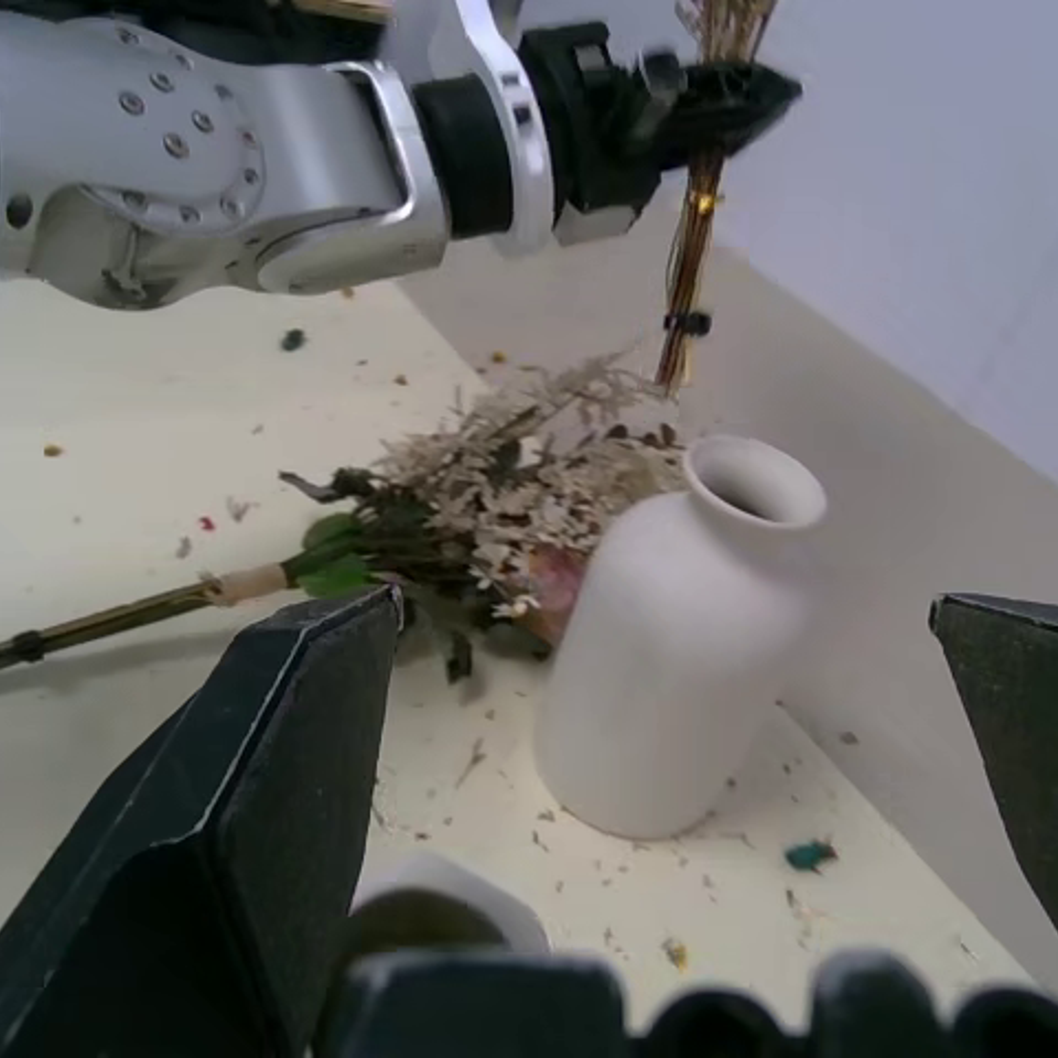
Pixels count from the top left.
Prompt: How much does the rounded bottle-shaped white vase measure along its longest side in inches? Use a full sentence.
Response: The length of the rounded bottle-shaped white vase is about 5.8 inches.

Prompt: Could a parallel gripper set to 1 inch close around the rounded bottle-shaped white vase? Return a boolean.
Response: False

